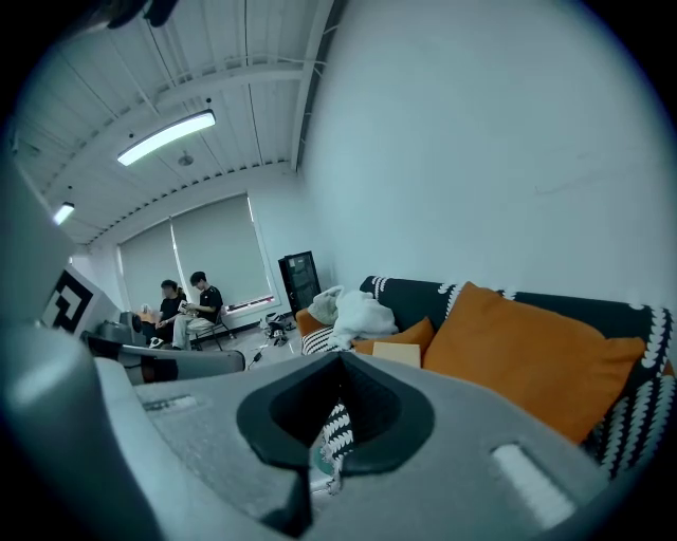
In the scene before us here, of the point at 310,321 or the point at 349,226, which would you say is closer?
the point at 310,321

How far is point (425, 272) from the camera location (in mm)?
743

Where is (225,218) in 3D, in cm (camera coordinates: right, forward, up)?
(-213.4, 252.8, 101.8)

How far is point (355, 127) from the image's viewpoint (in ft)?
2.854

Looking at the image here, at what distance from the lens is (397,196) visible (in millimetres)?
781

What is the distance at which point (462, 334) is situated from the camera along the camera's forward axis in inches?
14.37

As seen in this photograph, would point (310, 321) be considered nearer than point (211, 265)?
Yes

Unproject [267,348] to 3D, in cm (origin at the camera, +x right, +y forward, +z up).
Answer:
(-90.7, 177.6, -94.1)

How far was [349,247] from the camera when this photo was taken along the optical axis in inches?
62.19

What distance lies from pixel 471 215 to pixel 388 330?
63.9 centimetres

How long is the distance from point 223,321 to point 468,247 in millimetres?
3392

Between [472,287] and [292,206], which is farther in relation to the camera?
[292,206]

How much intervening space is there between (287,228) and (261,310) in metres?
1.545

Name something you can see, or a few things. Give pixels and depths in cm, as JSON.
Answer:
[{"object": "book", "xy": [396, 353], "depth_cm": 47.2}]

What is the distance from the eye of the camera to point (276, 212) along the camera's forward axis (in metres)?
2.678

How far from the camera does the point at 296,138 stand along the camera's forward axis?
1.861m

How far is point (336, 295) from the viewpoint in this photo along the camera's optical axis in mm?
1283

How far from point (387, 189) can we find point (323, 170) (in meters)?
1.191
